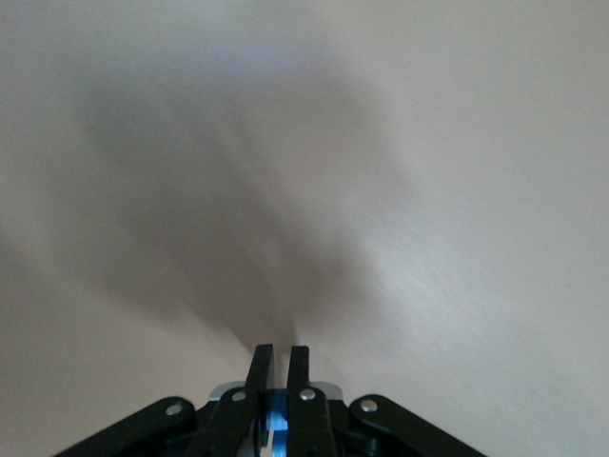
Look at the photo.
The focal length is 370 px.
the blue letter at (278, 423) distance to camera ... 13 cm
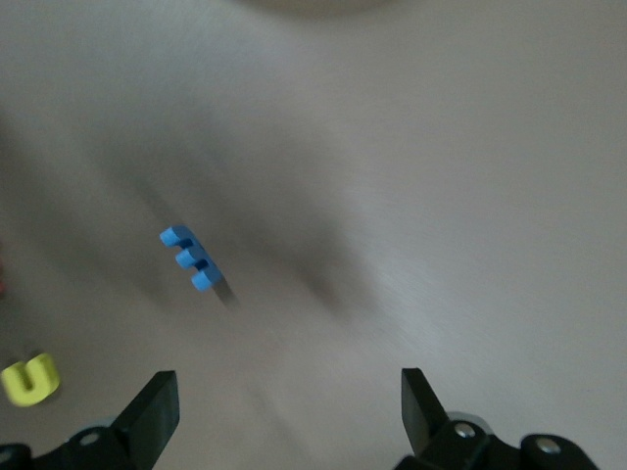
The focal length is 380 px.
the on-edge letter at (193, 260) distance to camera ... 19 cm
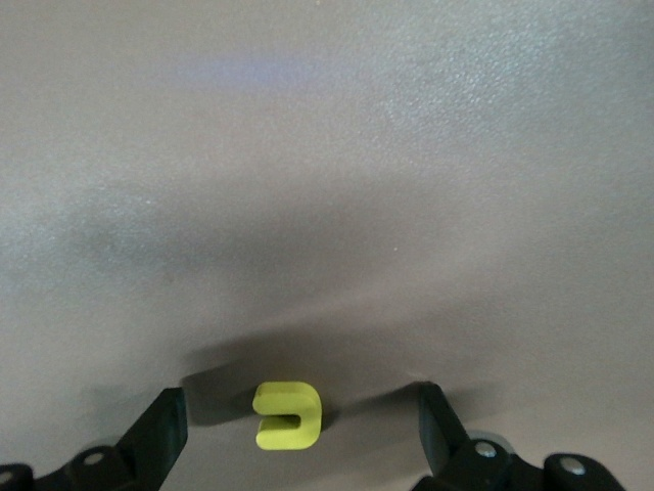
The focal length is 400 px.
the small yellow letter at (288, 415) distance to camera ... 15 cm
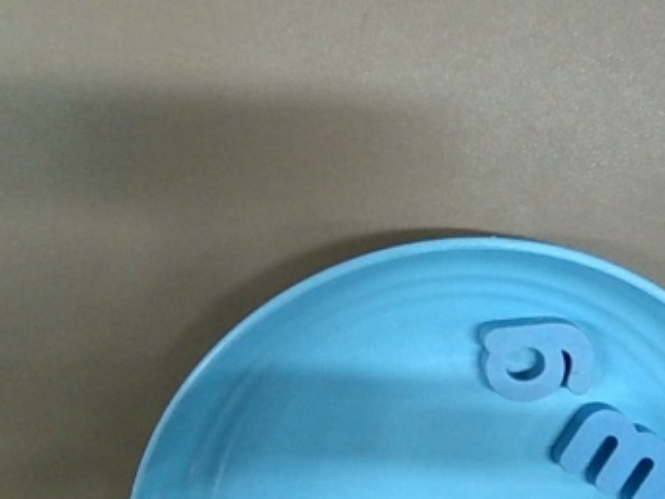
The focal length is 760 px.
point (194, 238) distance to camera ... 23 cm
